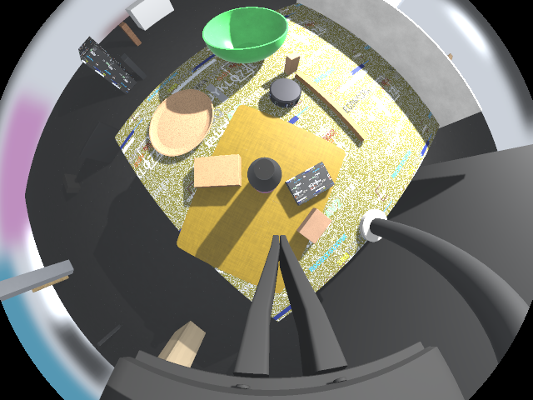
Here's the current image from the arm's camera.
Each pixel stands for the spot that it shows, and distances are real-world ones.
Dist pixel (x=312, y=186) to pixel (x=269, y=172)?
roughly 18.9 centimeters
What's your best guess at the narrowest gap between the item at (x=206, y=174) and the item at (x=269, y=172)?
roughly 2.8 centimeters
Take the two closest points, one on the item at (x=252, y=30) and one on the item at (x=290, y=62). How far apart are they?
roughly 3.2 centimeters
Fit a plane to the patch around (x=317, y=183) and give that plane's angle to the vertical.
roughly 90°
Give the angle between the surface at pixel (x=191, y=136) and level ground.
roughly 0°
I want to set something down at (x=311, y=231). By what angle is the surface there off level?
roughly 0°
